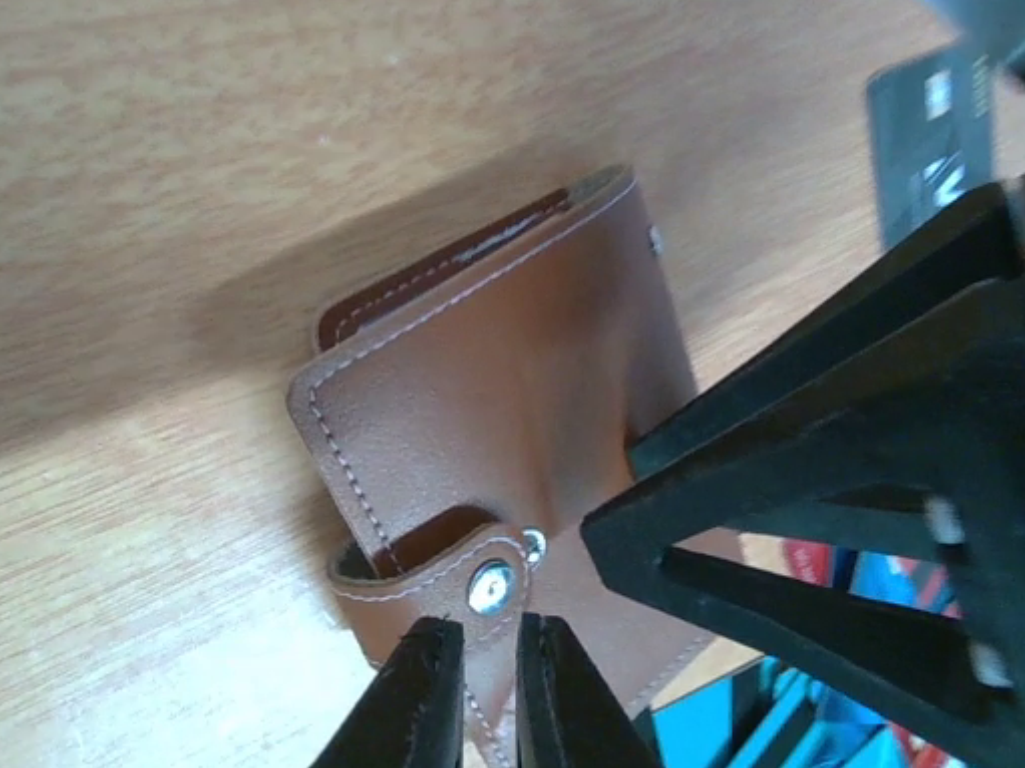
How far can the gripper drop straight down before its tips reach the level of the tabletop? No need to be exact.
Around 5 cm
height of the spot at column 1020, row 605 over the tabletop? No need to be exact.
Around 9 cm
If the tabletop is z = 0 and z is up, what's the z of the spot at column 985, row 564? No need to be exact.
Around 9 cm
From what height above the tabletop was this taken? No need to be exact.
Around 13 cm
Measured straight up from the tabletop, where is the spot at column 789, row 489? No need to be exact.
Around 6 cm
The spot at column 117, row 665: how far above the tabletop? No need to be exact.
Around 0 cm
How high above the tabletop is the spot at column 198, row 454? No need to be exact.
Around 0 cm
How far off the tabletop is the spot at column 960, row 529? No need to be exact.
Around 8 cm
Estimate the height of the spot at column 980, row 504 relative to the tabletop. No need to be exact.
Around 9 cm
